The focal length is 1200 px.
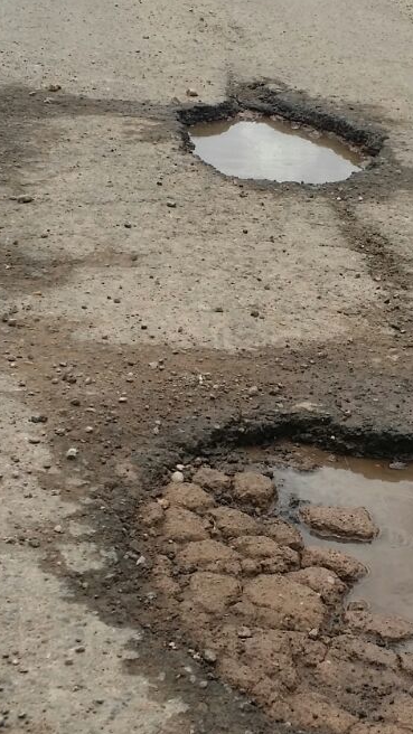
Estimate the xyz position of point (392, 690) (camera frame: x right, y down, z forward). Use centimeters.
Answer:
(39, 69, 254)

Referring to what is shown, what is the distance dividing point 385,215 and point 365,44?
421 centimetres

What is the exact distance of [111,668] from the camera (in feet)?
8.04

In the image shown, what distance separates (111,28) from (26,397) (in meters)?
6.09

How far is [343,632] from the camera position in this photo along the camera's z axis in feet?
8.94

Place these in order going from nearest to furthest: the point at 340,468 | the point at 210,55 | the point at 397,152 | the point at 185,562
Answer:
the point at 185,562, the point at 340,468, the point at 397,152, the point at 210,55

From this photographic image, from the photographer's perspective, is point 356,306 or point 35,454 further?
point 356,306

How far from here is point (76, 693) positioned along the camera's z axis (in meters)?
2.37

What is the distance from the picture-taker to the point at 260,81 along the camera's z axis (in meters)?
7.43

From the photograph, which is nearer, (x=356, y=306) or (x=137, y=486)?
(x=137, y=486)

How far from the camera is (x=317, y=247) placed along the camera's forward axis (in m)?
4.87

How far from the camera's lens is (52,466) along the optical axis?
3.14 m

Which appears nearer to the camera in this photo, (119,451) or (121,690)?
(121,690)

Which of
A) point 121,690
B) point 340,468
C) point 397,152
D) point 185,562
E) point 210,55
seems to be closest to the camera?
point 121,690

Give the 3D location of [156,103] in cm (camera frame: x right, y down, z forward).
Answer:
(-28, -148, 677)

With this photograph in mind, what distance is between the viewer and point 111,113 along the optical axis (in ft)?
21.4

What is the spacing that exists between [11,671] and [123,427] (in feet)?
3.49

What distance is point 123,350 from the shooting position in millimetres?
3817

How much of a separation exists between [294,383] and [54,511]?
1.05 metres

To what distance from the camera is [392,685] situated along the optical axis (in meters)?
2.57

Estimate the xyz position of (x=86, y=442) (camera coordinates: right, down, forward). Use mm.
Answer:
(-322, 203, 3276)

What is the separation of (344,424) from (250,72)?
4647 mm

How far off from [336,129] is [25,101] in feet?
5.67
